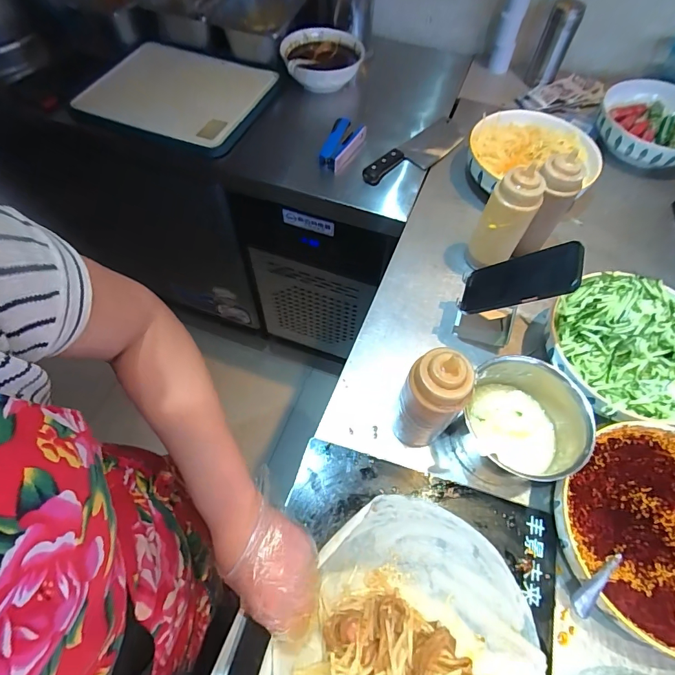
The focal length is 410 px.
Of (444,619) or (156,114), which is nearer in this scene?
(444,619)

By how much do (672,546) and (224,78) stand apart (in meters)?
1.115

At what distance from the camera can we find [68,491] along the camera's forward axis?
22.6 cm

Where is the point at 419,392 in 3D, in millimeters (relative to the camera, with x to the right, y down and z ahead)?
(82, 55, 407)

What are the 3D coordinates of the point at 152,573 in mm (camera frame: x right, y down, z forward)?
(-167, 213, 369)

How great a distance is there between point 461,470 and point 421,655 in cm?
20.9

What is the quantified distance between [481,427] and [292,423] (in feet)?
2.772

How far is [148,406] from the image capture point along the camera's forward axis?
375mm

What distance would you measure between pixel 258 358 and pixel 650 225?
1172mm

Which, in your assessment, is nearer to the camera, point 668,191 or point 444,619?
point 444,619

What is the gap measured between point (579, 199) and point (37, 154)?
114.5 centimetres

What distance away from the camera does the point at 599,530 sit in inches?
17.15

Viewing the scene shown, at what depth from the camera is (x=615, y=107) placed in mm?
842

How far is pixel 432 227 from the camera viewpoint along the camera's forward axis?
2.390ft

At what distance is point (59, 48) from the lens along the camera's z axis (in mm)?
1010

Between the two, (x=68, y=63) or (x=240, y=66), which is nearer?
(x=240, y=66)

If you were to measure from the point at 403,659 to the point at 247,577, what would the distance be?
15.9 centimetres

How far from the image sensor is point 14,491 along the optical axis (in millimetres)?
198

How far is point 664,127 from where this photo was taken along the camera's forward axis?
0.833 m

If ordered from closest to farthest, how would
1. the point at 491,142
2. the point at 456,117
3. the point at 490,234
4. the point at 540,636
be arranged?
the point at 540,636, the point at 490,234, the point at 491,142, the point at 456,117

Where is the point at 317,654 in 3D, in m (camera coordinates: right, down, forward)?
(-0.020, 0.307, 0.395)

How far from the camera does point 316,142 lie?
802 mm

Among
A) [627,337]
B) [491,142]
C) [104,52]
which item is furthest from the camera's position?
[104,52]
